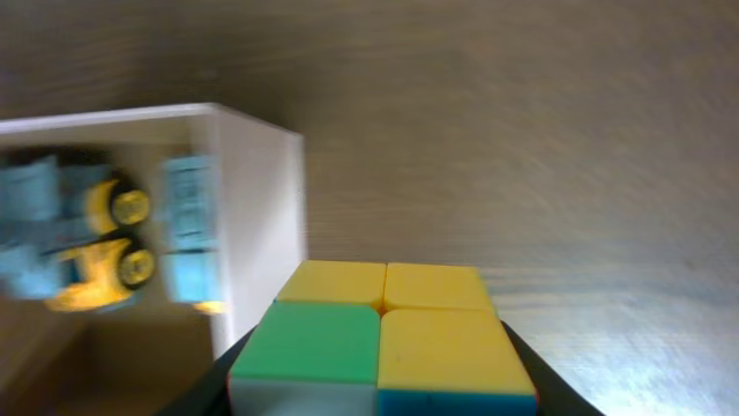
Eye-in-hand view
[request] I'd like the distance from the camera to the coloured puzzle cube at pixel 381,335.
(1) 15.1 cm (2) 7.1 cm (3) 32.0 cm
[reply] 2
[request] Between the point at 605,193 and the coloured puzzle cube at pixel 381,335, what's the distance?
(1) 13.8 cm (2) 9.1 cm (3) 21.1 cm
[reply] 3
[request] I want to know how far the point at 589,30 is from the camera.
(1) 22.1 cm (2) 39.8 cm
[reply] 1
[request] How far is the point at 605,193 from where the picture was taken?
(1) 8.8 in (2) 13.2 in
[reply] 1
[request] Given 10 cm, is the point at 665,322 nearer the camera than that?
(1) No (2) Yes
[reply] 1
